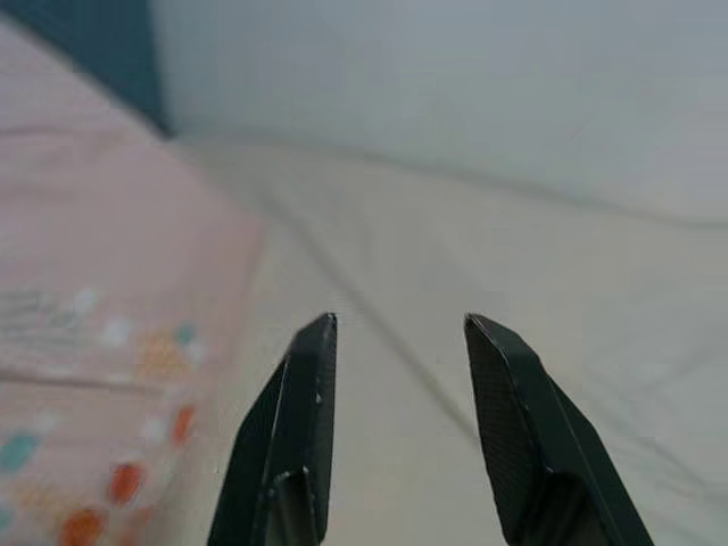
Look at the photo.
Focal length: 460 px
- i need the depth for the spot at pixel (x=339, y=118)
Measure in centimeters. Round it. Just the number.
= 87
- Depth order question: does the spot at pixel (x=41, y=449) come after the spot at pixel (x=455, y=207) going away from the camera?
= No
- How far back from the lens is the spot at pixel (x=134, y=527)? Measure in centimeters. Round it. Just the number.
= 29
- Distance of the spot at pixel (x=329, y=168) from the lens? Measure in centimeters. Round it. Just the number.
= 86
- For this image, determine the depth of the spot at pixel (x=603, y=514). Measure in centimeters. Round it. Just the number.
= 6
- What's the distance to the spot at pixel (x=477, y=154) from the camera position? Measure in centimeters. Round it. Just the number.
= 86
